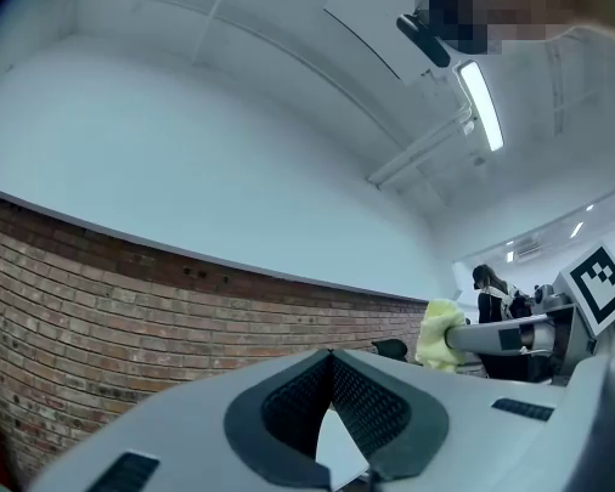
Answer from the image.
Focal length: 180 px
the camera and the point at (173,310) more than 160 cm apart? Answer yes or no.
no
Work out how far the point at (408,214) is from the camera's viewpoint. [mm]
Looks like 2583 mm.
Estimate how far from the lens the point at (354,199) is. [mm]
The depth is 1742 mm.
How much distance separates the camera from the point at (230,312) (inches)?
Depth: 34.9 in.
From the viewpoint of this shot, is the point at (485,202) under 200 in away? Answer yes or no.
yes
